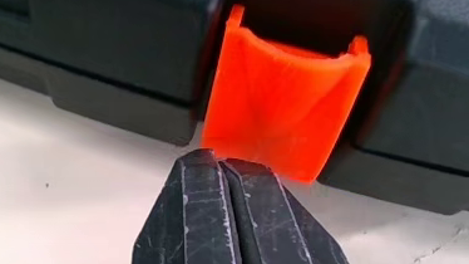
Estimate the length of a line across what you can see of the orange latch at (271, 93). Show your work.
Physical size ≈ 2.5 cm
Edges: (214, 79), (349, 113)
Apparent size = √((349 - 214)² + (113 - 79)²) = 139 px
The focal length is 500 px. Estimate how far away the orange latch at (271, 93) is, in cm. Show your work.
Depth = focal length × physical size / apparent size = 500 × 2.5 / 139 = 9.0 cm
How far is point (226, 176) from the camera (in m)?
0.084
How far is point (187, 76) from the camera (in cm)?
10.1
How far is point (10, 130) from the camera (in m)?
0.137
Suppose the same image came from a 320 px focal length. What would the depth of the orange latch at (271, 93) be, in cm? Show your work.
Depth = focal length × physical size / apparent size = 320 × 2.5 / 139 = 5.8 cm
